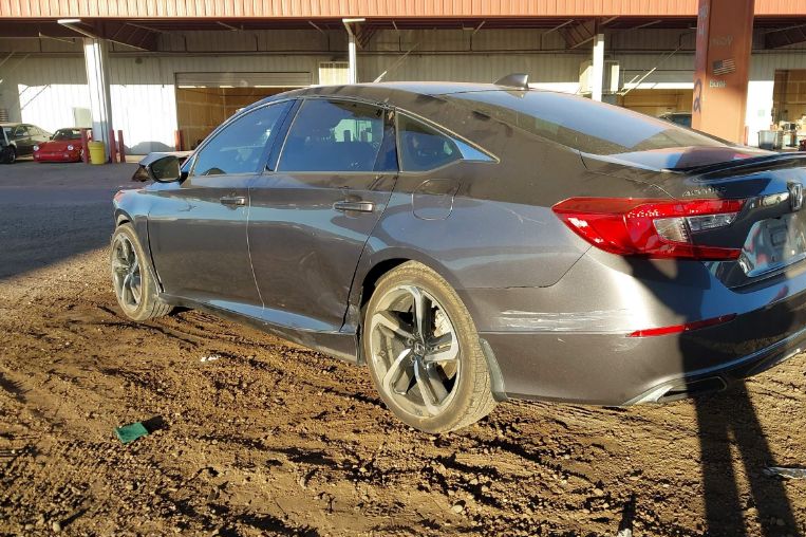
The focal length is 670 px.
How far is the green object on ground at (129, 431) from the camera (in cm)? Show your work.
Edge pixels: (116, 437), (146, 427)
Physical span ≈ 13.9 cm
Span in the image = √((146 - 116)² + (437 - 427)²) = 32 px
Depth = focal length · physical span / span in the image = 670 · 13.9 / 32 = 291.0 cm
